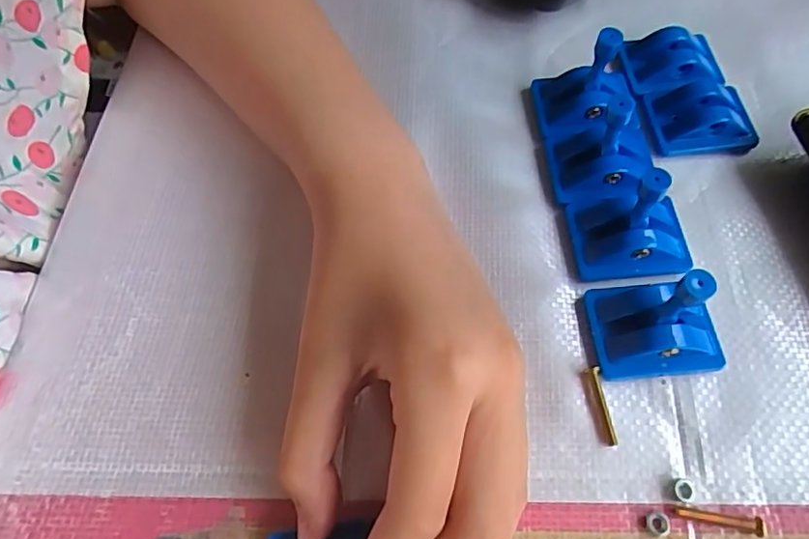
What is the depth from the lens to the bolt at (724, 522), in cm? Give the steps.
Edge pixels: (669, 506), (766, 529)
Real size across the view ~ 3.1 cm
Size in pixels = sqrt((766 - 669)**2 + (529 - 506)**2) = 100 px
Focal length ~ 560 px
Distance = focal length * real size / size in pixels = 560 * 3.1 / 100 = 17.4 cm
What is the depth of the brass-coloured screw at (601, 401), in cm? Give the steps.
Edge pixels: (592, 366), (613, 447)
Real size across the view ~ 2.9 cm
Size in pixels = sqrt((613 - 592)**2 + (447 - 366)**2) = 84 px
Distance = focal length * real size / size in pixels = 560 * 2.9 / 84 = 19.3 cm
